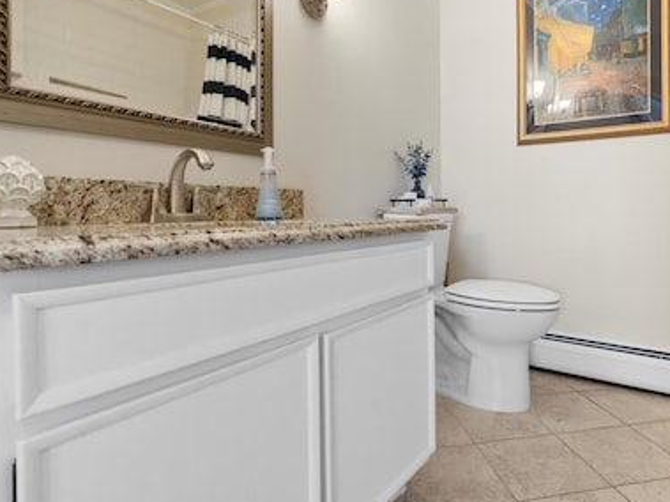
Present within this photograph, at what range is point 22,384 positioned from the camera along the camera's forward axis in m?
0.53

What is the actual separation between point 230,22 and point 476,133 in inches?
57.3

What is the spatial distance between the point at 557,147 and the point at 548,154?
53 millimetres

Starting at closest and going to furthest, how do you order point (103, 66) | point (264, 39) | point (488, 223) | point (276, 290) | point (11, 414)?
1. point (11, 414)
2. point (276, 290)
3. point (103, 66)
4. point (264, 39)
5. point (488, 223)

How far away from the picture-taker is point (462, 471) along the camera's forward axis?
4.66ft

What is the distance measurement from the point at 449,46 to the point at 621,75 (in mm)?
927

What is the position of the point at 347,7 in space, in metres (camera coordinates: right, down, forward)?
(0.06, -0.99, 1.75)

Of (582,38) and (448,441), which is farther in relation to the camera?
(582,38)

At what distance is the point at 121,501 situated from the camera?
624 mm

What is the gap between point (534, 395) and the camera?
1.90 metres

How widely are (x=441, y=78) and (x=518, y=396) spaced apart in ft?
5.55

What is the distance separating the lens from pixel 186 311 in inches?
26.0

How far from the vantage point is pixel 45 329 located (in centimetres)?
54

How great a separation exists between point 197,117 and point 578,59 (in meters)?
1.75

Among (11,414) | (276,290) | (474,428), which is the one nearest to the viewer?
(11,414)

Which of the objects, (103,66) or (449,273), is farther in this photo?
(449,273)

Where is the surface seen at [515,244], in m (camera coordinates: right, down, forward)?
(0.95, -0.04, 2.20)

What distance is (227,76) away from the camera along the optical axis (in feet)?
4.34

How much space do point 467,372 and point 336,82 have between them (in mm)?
1310

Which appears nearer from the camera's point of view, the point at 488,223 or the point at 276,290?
the point at 276,290

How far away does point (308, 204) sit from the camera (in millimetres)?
1671

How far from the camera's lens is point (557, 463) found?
1409mm

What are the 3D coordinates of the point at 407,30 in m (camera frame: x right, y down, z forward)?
(0.37, -1.10, 2.11)
